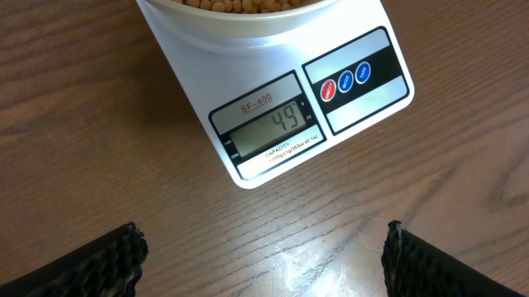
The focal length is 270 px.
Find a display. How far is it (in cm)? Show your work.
Position in the image: (283, 120)
Opposite edges: (235, 144), (300, 112)
Apparent size = sqrt((300 - 235)^2 + (144 - 112)^2) = 72 px
True size: about 5.1 cm
Depth = focal length * true size / apparent size = 270 * 5.1 / 72 = 19.1 cm
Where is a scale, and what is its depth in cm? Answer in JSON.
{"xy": [289, 90], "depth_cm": 18.6}
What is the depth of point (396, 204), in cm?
22.0
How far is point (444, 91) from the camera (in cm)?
22.3
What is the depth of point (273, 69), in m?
0.183
